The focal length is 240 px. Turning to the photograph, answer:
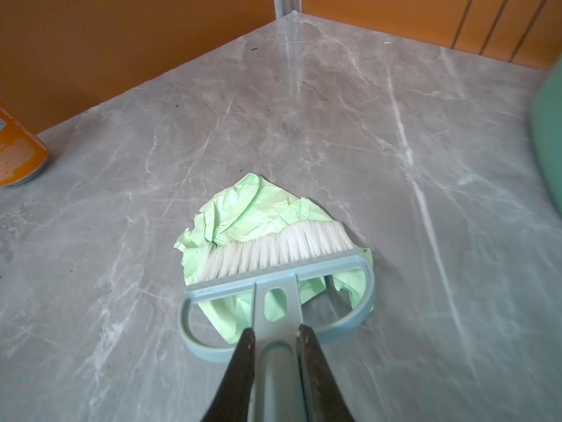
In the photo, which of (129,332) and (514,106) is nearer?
(129,332)

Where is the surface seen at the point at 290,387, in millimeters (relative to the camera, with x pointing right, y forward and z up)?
(2, 66, -45)

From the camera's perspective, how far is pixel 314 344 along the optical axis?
7.4 cm

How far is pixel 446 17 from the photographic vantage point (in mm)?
335

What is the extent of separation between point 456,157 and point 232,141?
21.9cm

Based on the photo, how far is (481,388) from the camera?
0.125m

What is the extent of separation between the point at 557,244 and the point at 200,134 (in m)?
0.319

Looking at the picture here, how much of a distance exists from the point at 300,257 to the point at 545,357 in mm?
136

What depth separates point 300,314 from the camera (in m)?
0.096

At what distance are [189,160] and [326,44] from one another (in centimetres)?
28.9

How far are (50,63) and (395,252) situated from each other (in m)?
0.495

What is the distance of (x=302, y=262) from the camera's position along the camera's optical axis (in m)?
0.129

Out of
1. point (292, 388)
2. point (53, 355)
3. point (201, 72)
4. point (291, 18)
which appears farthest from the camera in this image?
point (291, 18)

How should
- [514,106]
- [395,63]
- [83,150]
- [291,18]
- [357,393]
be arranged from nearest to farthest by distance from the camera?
[357,393] < [514,106] < [83,150] < [395,63] < [291,18]

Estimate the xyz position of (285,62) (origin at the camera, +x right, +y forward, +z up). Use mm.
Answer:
(6, 356, 211)

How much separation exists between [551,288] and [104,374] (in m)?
0.277

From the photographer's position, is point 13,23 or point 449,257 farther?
point 13,23

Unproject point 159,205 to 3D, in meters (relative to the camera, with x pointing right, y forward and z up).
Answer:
(-0.114, 0.221, 0.005)

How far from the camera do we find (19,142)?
24.8 centimetres

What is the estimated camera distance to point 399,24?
38.4 centimetres

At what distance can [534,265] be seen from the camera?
0.507 feet

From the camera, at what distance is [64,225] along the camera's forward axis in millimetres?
223

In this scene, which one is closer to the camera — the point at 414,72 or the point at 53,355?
the point at 53,355
